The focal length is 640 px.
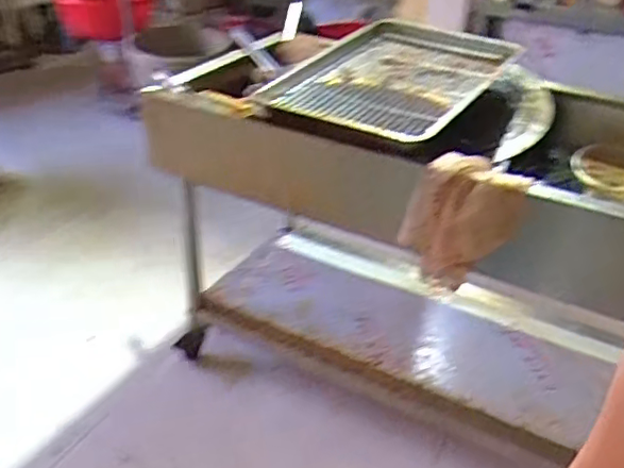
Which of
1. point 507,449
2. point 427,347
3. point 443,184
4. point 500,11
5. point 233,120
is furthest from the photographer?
point 500,11

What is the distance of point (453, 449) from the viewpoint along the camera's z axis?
1.428 metres

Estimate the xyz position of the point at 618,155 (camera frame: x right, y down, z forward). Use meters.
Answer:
(0.689, -0.176, 1.431)

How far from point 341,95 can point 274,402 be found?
0.789 meters

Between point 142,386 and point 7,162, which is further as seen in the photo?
point 7,162

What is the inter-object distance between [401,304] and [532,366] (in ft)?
1.225

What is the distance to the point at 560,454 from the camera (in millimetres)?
1406

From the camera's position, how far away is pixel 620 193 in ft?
4.285

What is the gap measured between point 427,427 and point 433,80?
2.595ft

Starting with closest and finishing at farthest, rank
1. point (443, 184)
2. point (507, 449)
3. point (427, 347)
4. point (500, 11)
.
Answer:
point (443, 184)
point (507, 449)
point (427, 347)
point (500, 11)

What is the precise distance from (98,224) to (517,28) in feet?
5.560

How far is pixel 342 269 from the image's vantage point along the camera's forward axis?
74.00 inches

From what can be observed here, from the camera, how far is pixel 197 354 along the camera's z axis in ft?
5.559

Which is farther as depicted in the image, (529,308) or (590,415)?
(529,308)

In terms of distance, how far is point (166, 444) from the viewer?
1.534 metres

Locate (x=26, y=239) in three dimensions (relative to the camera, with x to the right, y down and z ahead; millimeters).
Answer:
(-1067, 22, 2373)

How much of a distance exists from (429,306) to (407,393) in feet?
1.062

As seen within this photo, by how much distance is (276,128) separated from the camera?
125.8cm

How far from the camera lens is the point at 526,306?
1739mm

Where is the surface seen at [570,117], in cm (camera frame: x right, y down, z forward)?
(59.9, -27.0, 147.5)

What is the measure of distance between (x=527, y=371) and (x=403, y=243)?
22.83 inches

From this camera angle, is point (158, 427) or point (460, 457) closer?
point (460, 457)

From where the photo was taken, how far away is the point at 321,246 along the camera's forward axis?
1966 mm
